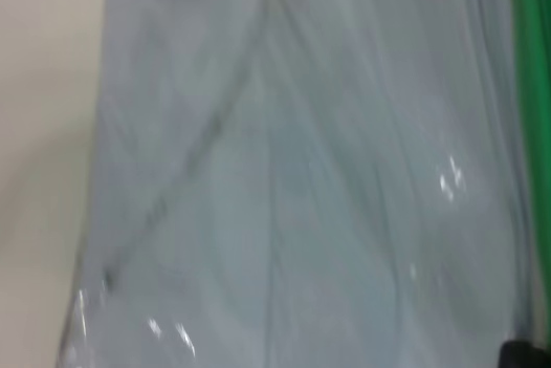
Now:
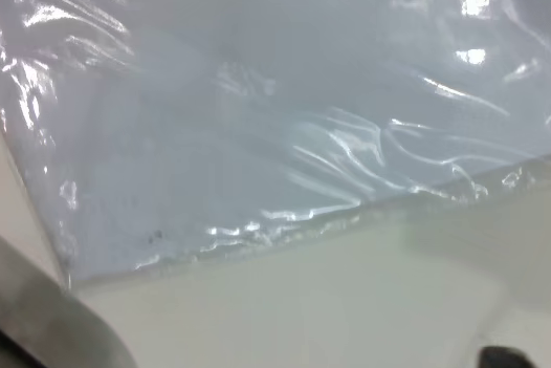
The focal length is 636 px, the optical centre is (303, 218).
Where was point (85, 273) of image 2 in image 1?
out of view
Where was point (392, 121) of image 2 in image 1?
out of view
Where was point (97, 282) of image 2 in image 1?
out of view
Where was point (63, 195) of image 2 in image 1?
out of view
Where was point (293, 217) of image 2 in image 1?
out of view
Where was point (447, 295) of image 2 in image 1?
out of view
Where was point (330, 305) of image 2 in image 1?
out of view
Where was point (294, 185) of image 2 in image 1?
out of view
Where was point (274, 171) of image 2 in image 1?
out of view
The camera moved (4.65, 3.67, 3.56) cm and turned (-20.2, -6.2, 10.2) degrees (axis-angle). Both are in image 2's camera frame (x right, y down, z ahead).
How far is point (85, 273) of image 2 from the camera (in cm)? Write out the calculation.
Match in image 1: out of view, so can't triangulate
Depth ≈ 28.0 cm
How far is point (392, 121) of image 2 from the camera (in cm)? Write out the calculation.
Match in image 1: out of view, so can't triangulate
Depth ≈ 22.2 cm
